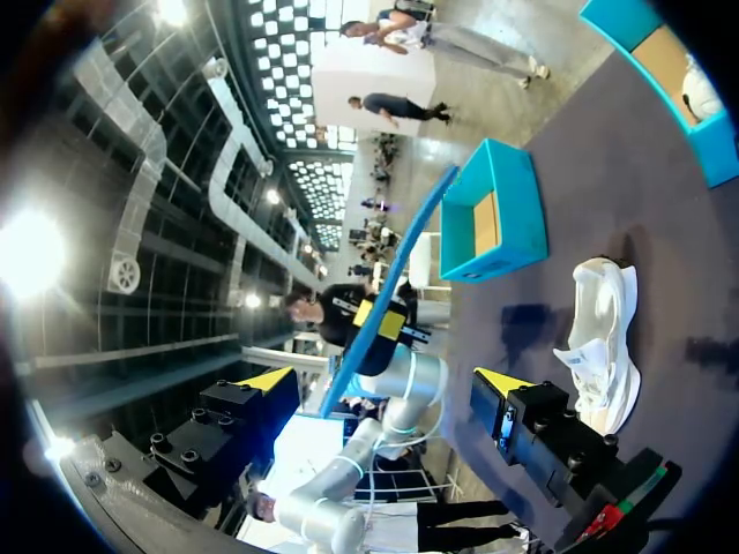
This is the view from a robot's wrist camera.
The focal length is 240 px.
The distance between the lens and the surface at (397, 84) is 4.05 m.
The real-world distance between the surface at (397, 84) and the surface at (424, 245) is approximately 4.57 m.
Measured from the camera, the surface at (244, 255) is 5.99 m away.
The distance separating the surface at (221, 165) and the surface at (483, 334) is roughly 6.16 m.
